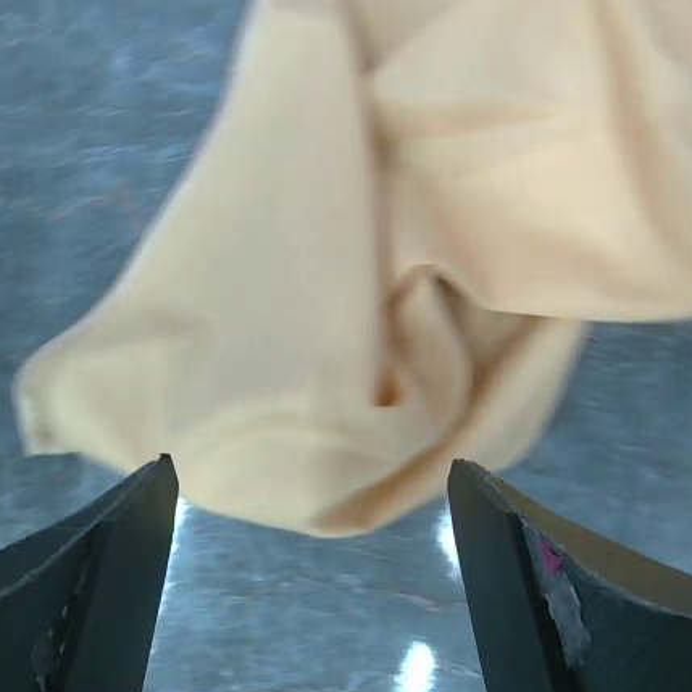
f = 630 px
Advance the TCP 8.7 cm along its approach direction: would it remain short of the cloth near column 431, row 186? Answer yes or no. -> Yes
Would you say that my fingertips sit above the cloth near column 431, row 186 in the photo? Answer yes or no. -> No
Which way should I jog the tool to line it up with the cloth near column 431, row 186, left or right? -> Right
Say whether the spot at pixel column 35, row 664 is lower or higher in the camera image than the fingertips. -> Lower
